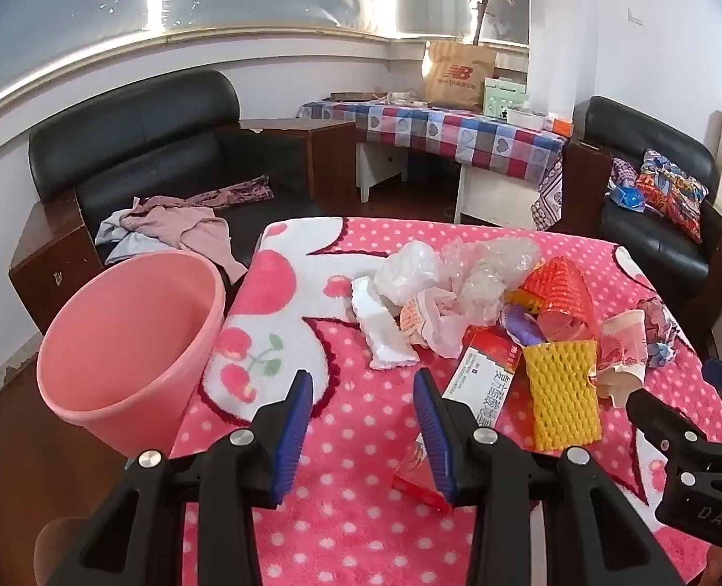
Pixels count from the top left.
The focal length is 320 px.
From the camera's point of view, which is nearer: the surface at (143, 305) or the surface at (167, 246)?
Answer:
The surface at (143, 305).
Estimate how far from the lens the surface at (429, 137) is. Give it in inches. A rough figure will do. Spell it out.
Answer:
Forty-seven inches.
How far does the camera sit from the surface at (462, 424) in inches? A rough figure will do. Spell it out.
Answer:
Three inches.
